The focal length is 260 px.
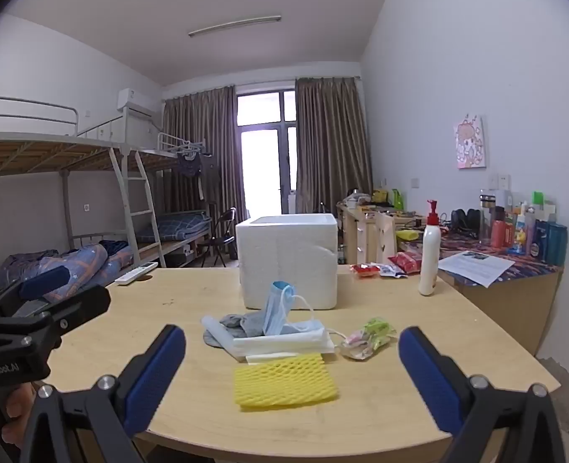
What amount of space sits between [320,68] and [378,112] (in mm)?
1360

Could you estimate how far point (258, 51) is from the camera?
121.78 inches

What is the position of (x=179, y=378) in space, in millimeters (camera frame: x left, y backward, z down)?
(136, -267, 184)

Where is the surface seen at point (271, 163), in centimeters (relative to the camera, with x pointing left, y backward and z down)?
(21.2, -399.2, -108.2)

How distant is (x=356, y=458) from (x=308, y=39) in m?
3.928

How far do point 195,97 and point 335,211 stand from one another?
299.5 centimetres

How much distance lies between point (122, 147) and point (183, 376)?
7.048ft

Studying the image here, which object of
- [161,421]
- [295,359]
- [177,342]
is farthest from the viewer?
[295,359]

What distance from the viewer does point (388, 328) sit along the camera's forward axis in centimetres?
31.4

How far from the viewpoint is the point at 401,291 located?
19.68 inches

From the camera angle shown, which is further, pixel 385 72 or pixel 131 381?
pixel 385 72

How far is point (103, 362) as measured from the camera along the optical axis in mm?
277

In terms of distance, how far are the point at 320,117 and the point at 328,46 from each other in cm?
115.6

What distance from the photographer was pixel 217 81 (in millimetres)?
3675

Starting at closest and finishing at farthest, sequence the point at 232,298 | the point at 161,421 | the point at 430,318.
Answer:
1. the point at 161,421
2. the point at 430,318
3. the point at 232,298

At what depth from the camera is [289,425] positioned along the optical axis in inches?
7.79

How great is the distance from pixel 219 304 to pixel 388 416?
1.267ft

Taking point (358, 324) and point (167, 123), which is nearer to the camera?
point (358, 324)

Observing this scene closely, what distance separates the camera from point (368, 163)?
3618 mm

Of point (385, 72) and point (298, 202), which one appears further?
point (298, 202)

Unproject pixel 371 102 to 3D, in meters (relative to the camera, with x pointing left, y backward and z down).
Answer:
(-1.200, -3.133, -1.843)

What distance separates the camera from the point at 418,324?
1.195 feet

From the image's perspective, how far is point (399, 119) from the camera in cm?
224.1
